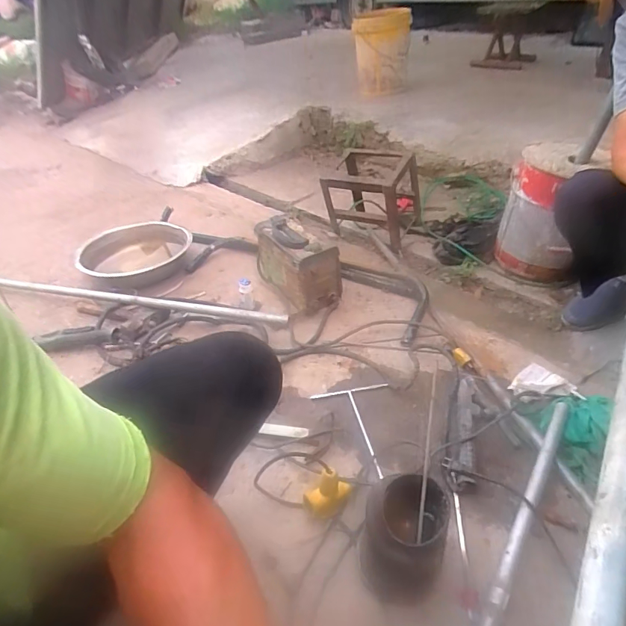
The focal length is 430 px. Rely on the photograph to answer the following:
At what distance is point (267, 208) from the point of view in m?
1.968

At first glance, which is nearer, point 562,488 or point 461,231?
point 562,488

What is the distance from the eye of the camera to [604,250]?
1174mm

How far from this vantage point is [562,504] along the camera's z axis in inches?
30.39

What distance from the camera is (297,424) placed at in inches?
36.86

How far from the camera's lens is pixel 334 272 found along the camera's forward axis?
1.249m

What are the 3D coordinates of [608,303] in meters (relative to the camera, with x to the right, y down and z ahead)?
(0.764, -0.024, 1.101)

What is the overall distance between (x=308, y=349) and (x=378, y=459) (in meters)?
0.363

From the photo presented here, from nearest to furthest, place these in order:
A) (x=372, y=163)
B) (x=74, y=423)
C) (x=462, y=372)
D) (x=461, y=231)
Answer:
1. (x=74, y=423)
2. (x=462, y=372)
3. (x=461, y=231)
4. (x=372, y=163)

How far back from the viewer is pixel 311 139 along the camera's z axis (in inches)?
103.77

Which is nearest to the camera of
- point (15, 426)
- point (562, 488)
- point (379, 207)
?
point (15, 426)

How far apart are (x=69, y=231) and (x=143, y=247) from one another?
1.715 feet

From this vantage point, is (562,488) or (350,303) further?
(350,303)

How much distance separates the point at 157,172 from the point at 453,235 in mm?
1720

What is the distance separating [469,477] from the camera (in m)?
0.801

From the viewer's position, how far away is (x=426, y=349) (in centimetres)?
111.1

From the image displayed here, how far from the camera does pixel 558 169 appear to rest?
1190mm

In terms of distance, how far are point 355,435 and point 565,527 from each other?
40.6cm

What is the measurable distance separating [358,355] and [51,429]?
0.897 m

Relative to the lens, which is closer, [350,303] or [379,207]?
[350,303]

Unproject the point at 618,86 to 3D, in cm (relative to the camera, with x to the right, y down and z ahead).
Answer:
(63.0, -46.8, 87.9)

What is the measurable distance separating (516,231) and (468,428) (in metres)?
0.763

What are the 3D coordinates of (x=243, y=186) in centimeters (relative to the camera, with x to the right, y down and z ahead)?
(-36.6, -66.3, 222.9)
